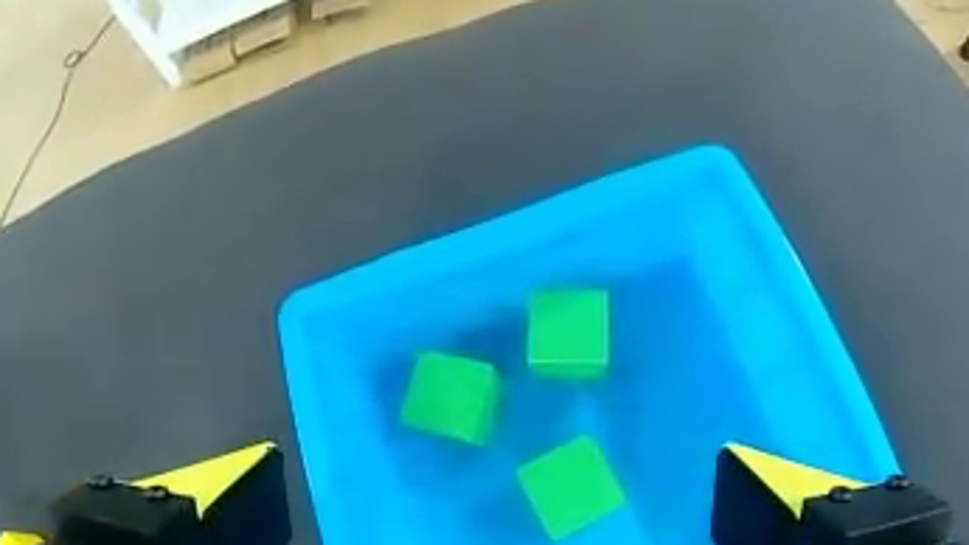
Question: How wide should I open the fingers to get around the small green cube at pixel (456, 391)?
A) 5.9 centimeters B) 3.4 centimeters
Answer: B) 3.4 centimeters

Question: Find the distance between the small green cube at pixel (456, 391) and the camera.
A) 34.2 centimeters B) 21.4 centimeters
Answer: B) 21.4 centimeters

